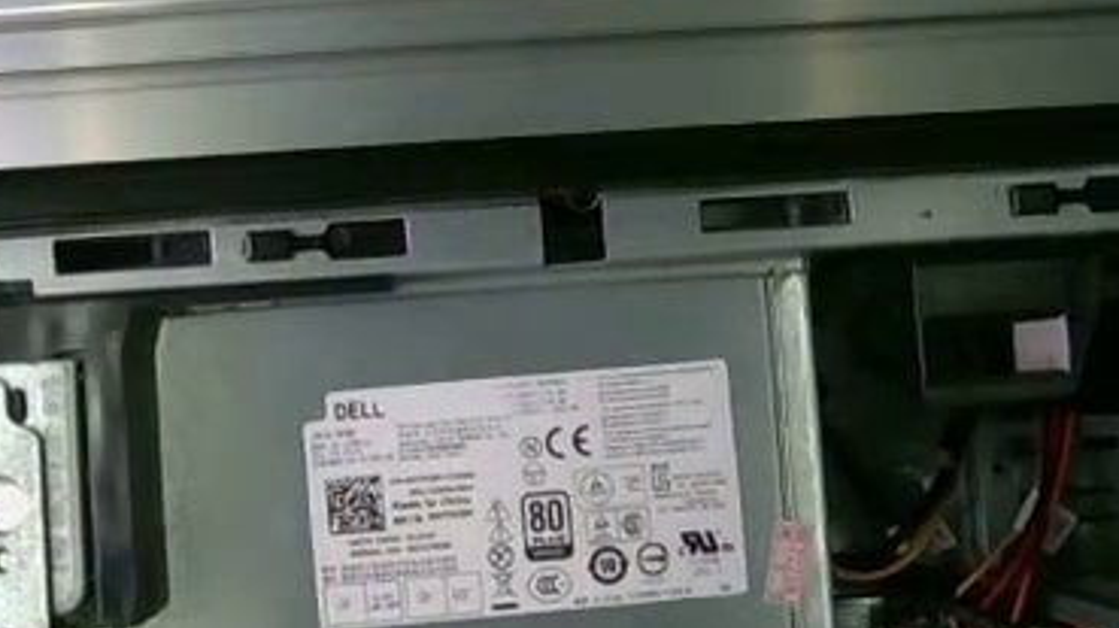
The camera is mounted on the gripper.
Operator: Quick check: width of the white paper sticker @ (580,489)? Round it. Write numbers in words.
Robot: Four centimetres
Operator: Give me the longest visible dimension of the white paper sticker @ (580,489). Round it. Write numbers in words.
Robot: Eight centimetres
Operator: Depth estimate for the white paper sticker @ (580,489), please. Round it. Write numbers in words.
Robot: Twenty-two centimetres
